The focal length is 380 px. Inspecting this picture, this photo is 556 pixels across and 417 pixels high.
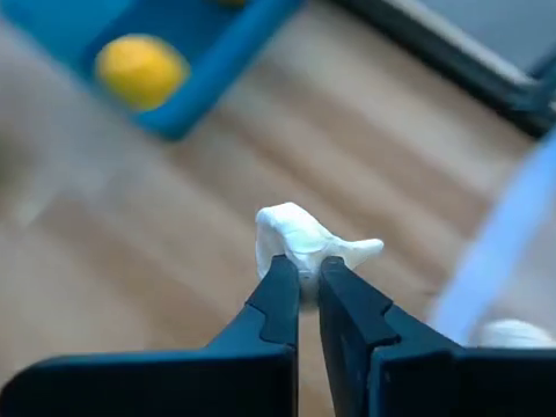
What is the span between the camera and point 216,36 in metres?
0.292

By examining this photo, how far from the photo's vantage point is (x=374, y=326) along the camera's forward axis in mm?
65

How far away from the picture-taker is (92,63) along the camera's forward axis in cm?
28.4

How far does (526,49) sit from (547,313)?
0.206 meters

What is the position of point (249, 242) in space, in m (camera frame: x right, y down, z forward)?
(-0.020, 0.024, 0.263)

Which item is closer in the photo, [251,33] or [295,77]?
[251,33]

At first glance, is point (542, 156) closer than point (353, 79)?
Yes

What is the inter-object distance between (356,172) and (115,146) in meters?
0.177

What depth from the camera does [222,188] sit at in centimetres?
27.0

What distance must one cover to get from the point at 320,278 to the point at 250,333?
33 mm

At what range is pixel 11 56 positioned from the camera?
0.937 feet

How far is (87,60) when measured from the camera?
284mm

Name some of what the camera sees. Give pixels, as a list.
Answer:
- white garlic [302, 238]
- pale bin [551, 197]

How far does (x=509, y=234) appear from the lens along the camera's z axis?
26.0cm

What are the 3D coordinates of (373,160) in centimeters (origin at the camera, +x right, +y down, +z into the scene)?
(7.1, -3.6, 27.8)

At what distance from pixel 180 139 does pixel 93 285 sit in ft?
0.387

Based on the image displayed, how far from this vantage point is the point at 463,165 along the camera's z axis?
27.9 centimetres

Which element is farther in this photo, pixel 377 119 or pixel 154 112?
pixel 377 119
